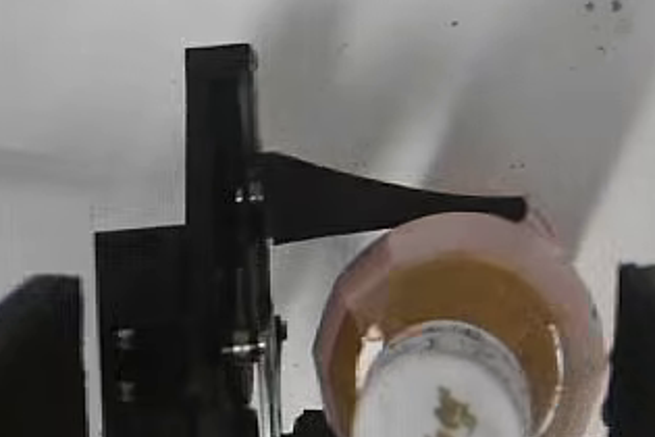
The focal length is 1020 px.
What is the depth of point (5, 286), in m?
0.194
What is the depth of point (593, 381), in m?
0.217
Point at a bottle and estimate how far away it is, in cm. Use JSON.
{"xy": [460, 348], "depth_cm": 17.0}
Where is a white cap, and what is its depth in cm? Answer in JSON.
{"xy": [441, 425], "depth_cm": 16.6}
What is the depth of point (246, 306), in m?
0.261
